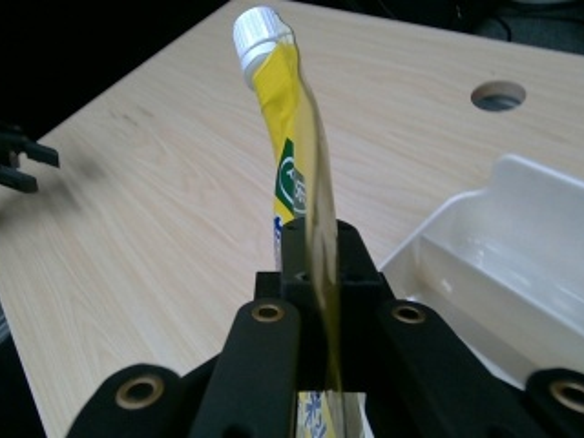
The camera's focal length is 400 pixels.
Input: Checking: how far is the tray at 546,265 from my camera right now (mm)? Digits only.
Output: 279
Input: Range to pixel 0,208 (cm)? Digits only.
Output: 54.9
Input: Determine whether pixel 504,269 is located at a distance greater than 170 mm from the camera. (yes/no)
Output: Yes
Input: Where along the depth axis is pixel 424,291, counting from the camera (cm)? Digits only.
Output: 30.2
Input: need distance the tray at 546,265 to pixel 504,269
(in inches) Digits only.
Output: 1.1
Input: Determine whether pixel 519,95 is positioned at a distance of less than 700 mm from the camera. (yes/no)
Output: Yes
